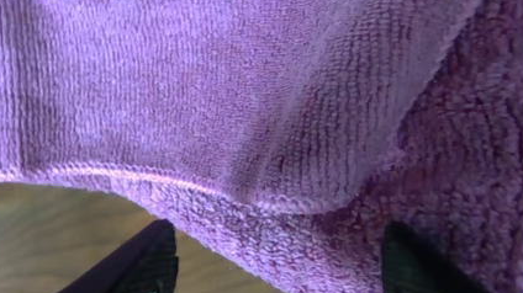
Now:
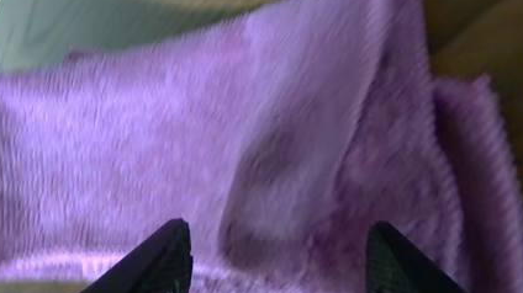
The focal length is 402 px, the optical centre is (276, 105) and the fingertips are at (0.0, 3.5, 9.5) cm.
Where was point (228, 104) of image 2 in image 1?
[286, 26]
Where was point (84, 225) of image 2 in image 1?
[120, 141]
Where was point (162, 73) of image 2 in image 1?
out of view
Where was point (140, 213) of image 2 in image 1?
[178, 135]
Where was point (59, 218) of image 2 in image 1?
[95, 130]
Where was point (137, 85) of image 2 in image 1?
out of view
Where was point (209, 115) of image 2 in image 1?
[262, 36]
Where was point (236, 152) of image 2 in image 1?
[291, 80]
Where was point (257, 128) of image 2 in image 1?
[322, 56]
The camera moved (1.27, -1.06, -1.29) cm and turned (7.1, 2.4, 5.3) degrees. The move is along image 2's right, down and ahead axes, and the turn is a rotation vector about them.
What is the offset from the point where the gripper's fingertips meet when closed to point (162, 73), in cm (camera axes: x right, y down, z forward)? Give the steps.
Same point in image 1: out of view, so can't triangulate
Depth ≈ 16.2 cm
Right of the camera = (x − centre x) × depth ÷ focal length = (162 − 276) × 16.2 ÷ 402 = -4.6 cm
Down from the camera = (y − centre y) × depth ÷ focal length = (73 − 105) × 16.2 ÷ 402 = -1.3 cm
Offset = (right, down, depth) − fingertips = (-4.6, -1.3, 16.2) − (0.0, 3.5, 9.5) = (-4.6, -4.8, 6.7) cm
Between the fingers? no
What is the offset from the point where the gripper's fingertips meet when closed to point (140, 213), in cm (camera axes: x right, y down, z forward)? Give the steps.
Same point in image 1: (178, 135)
Lens distortion: small, but the shift is too small to rely on once the turn is undone
Depth ≈ 16.6 cm
Right of the camera = (x − centre x) × depth ÷ focal length = (140 − 276) × 16.6 ÷ 402 = -5.6 cm
Down from the camera = (y − centre y) × depth ÷ focal length = (213 − 105) × 16.6 ÷ 402 = 4.5 cm
Offset = (right, down, depth) − fingertips = (-5.6, 4.5, 16.6) − (0.0, 3.5, 9.5) = (-5.6, 1.0, 7.1) cm
Between the fingers? no
